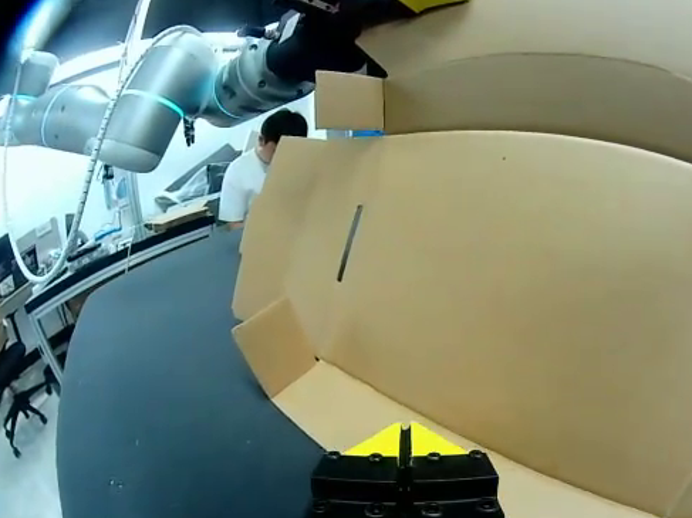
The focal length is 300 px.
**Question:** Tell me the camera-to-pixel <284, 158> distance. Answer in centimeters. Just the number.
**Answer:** 20.2

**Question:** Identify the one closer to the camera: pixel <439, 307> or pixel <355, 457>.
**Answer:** pixel <355, 457>

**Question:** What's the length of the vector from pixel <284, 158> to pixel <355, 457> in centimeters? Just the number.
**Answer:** 18.8

